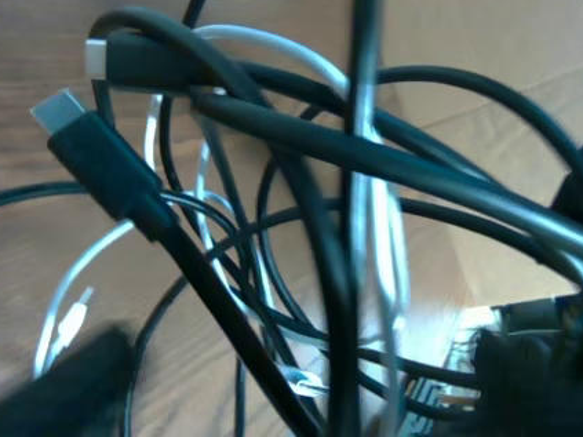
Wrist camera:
- hand-cam up/down offset from the gripper axis to the black USB plug seen at (x=124, y=179) (meters): 0.031 up
- tool tip to the black USB plug seen at (x=124, y=179) along axis (meters): 0.018
- the black USB plug seen at (x=124, y=179) offset left or right of the gripper (meters): 0.038 to the left
